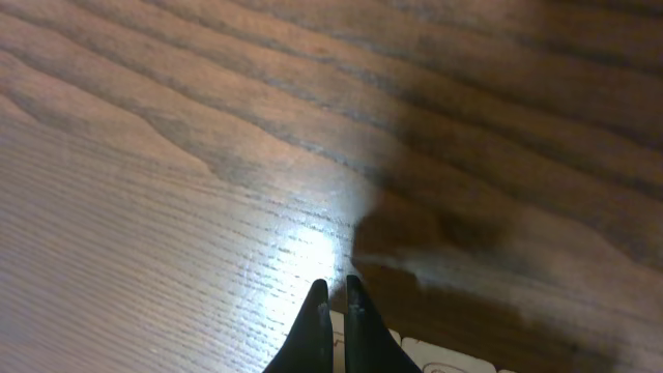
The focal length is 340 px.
> Pick the nearer of the surface at (365, 18) and the surface at (52, 101).
The surface at (365, 18)
> i need the depth for the surface at (578, 133)
9 centimeters
> Can you tell me whether the surface at (600, 245) or the surface at (205, 103) is closer to the camera?
The surface at (600, 245)
> What distance is the surface at (450, 160) from the camera at?
10 centimeters
> Checking: how far is the surface at (247, 205) from my camera right now?
12 centimeters
